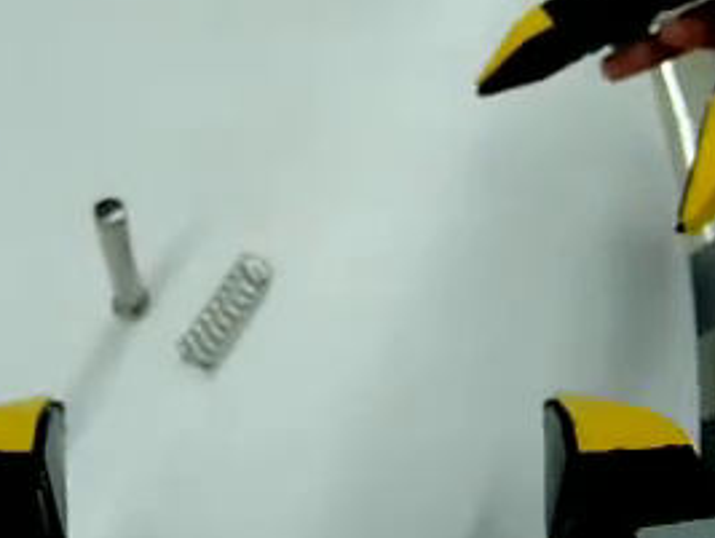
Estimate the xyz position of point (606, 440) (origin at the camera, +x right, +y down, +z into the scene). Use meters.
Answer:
(0.049, 0.036, 0.101)

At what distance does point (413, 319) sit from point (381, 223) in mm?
55

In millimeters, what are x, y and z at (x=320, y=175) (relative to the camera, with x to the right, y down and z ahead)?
(-19, -48, 287)

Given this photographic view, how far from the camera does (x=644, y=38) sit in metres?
0.23

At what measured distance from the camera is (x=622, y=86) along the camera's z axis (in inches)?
15.70

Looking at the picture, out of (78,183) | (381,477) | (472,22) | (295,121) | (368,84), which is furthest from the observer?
(472,22)

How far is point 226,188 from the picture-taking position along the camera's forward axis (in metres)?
0.27

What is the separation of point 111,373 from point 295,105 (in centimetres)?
19.2

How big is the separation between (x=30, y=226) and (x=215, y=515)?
6.20 inches

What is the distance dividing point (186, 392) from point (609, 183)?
260 millimetres

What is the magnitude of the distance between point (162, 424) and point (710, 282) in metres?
0.28

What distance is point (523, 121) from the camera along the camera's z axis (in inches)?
13.60

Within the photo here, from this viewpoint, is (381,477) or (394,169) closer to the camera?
(381,477)

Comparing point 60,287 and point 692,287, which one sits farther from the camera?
point 692,287

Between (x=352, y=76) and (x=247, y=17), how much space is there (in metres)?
0.10

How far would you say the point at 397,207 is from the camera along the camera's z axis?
28.0cm

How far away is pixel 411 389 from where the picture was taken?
0.720ft

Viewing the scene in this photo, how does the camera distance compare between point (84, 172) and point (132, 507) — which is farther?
point (84, 172)

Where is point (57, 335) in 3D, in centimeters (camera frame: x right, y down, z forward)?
(-11.8, 3.2, 20.5)

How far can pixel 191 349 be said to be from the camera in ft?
0.68

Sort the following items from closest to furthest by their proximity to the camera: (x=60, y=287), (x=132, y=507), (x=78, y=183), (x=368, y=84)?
1. (x=132, y=507)
2. (x=60, y=287)
3. (x=78, y=183)
4. (x=368, y=84)

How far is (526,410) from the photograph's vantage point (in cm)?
22.0

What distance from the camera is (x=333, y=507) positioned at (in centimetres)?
18.6
